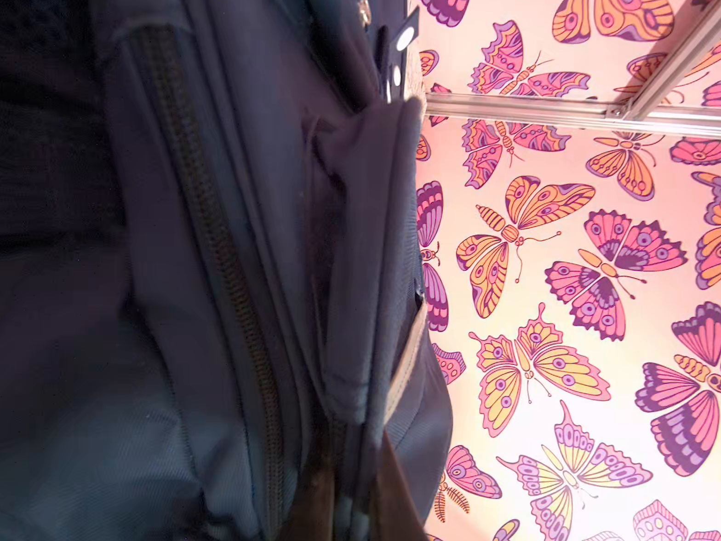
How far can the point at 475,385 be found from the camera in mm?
659

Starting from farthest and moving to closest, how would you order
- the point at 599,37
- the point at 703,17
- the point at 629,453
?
the point at 629,453
the point at 599,37
the point at 703,17

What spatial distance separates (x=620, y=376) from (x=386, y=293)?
2.325ft

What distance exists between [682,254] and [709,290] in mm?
69

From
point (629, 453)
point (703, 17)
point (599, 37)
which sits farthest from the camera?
point (629, 453)

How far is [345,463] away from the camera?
0.074 meters

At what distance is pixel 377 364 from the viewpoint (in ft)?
0.248

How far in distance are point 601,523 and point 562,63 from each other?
0.774 metres

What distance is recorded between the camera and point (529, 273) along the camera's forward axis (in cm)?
65.0

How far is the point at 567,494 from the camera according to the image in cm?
58.7

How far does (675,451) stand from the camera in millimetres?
543

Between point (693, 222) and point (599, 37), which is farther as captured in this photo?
point (693, 222)

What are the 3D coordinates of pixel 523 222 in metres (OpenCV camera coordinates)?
(0.347, -0.097, 0.666)

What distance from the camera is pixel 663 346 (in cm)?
56.3

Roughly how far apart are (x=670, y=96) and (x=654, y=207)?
0.586 ft

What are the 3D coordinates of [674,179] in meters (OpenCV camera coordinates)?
(0.584, -0.159, 0.585)

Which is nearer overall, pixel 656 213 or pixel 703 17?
pixel 703 17

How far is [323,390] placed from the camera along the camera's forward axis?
0.080 m

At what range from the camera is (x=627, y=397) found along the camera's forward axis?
57.2cm

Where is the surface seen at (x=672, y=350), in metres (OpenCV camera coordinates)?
(0.549, 0.131, 0.558)

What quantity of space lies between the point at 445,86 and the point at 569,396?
653mm

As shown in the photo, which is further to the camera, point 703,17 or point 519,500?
point 519,500

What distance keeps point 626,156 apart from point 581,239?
0.566 feet
